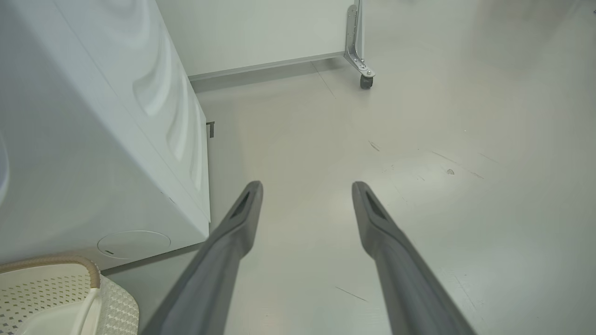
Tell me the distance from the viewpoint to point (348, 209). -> 19.9 inches
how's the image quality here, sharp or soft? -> A bit soft and hazy
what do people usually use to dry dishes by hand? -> A dish towel
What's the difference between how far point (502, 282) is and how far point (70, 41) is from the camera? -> 7.8 inches
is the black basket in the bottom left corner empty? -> The basket in that corner is cream-colored, not black, and only part of its inside is in view.
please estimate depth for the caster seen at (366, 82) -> 32.5 inches
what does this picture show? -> Two gripper fingers over a pale, scuffed floor, with a white appliance-like unit and a perforated basket at left and a wheeled stand leg at the top.
